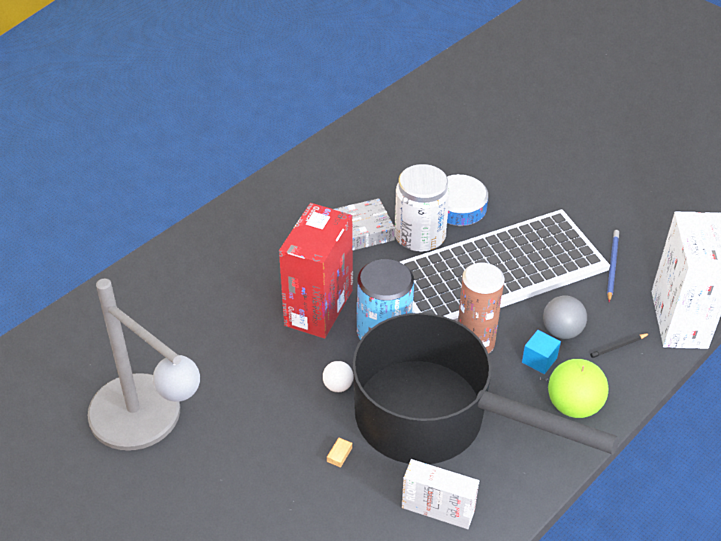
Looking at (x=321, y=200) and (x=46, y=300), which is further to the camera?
(x=46, y=300)

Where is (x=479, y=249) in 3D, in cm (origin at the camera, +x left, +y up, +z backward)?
(-17.4, 3.0, -157.2)

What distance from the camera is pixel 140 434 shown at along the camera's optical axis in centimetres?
134.1

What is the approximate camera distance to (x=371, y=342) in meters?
1.370

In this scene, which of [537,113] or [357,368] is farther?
[537,113]

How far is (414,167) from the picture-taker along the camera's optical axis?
154.9 centimetres

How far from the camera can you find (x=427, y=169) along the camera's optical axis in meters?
1.547

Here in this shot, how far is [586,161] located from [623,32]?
1.275 ft

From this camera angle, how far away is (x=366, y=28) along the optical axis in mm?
3647

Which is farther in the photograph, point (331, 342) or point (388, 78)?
point (388, 78)

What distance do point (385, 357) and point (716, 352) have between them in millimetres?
1511

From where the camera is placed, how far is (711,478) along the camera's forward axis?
2405 millimetres

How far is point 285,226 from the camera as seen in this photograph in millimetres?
1625

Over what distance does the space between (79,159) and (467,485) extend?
2223 millimetres

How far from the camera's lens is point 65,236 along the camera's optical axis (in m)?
2.934

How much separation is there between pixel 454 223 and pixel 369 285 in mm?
280

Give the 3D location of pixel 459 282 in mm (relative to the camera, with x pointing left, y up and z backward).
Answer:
(-140, -17, -1527)
